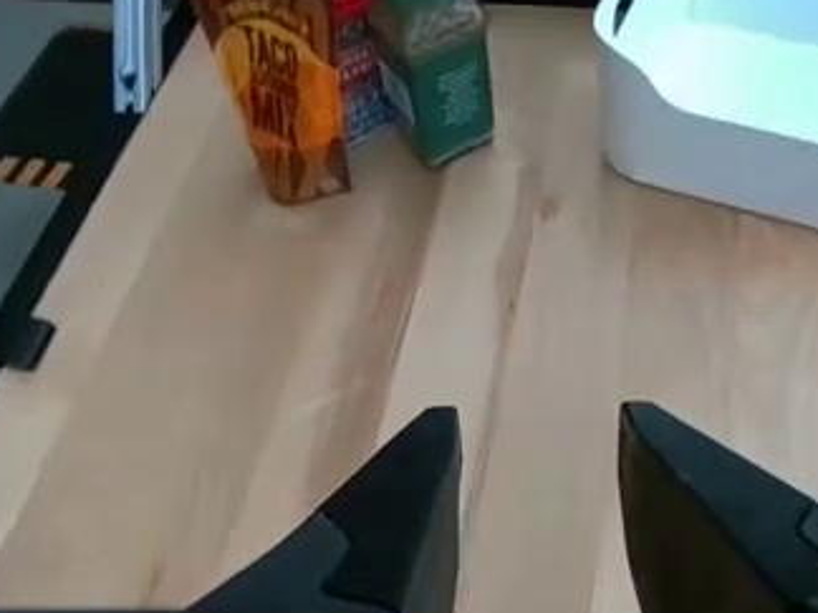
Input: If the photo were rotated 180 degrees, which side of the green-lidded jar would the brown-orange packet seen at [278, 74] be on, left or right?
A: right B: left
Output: A
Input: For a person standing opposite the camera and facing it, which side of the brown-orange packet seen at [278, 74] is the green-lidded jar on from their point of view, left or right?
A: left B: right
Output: A
